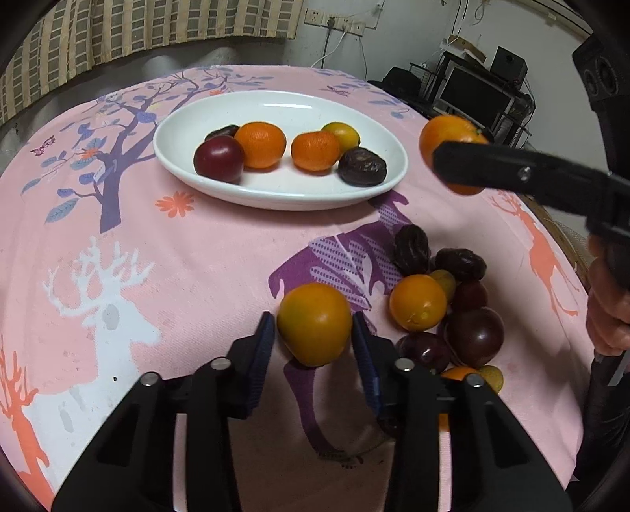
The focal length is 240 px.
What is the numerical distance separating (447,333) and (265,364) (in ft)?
0.345

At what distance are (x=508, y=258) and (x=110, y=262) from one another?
0.365m

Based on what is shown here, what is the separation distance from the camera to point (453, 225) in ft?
0.708

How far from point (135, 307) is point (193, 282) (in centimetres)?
4.1

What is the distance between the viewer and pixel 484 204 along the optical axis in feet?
0.848

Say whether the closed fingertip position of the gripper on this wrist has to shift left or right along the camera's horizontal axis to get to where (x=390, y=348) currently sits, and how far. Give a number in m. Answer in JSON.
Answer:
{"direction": "right", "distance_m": 0.032}

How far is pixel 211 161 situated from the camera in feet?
0.487

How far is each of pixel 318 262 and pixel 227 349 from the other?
7.8 cm

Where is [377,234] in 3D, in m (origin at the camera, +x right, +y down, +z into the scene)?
(0.051, -0.019, 0.183)

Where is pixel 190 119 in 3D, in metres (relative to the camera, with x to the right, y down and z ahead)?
(-0.137, -0.157, 0.216)

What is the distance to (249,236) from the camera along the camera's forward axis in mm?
157

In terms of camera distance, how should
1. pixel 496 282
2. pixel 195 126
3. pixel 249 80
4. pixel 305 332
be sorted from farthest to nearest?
pixel 249 80
pixel 195 126
pixel 496 282
pixel 305 332

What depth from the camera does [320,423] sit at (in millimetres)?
100

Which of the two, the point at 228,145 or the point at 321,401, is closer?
the point at 321,401

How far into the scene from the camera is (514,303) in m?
0.169

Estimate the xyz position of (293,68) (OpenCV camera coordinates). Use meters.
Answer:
(-0.048, -0.511, 0.502)

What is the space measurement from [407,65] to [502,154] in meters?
1.561

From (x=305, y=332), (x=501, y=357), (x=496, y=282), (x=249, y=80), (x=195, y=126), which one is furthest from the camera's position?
(x=249, y=80)

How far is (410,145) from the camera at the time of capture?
1.012 feet

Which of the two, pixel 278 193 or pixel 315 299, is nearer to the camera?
pixel 315 299

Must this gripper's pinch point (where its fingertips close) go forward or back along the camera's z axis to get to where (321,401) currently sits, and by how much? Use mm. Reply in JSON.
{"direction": "back", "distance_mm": 23}

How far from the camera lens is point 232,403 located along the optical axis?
0.064m

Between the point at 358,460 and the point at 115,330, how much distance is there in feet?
0.493

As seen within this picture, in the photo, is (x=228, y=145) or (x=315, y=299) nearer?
(x=315, y=299)

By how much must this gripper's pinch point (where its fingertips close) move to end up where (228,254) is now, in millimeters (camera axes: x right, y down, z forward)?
(-52, -38, 16)

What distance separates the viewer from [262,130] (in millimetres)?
174

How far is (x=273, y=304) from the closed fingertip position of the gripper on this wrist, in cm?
2.4
